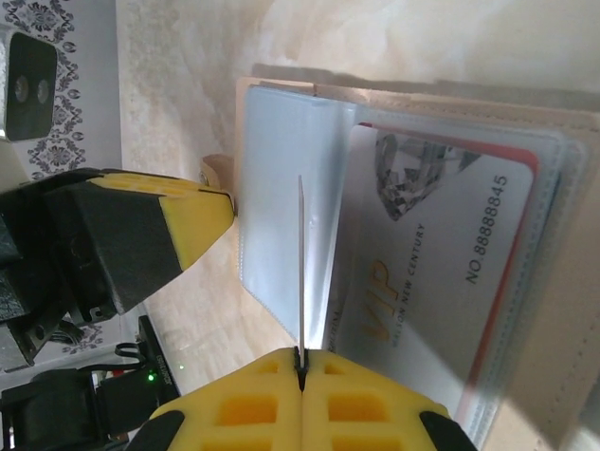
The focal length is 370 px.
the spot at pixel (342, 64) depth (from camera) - 12.7 centimeters
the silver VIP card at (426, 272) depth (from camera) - 9.5 centimeters
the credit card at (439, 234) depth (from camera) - 8.9 centimeters
